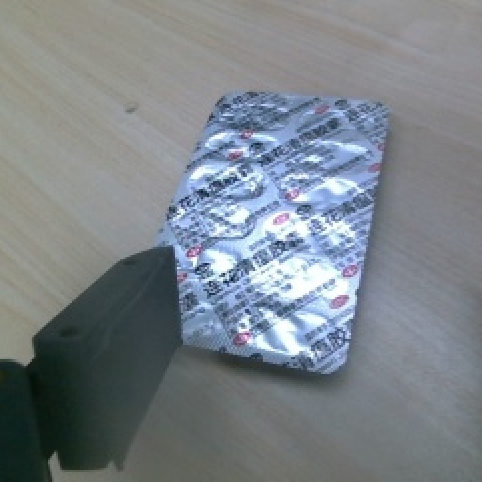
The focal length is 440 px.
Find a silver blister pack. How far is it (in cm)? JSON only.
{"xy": [264, 229], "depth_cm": 12.1}
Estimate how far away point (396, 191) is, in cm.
13.3
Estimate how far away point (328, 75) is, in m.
0.160
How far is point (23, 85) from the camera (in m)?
0.178
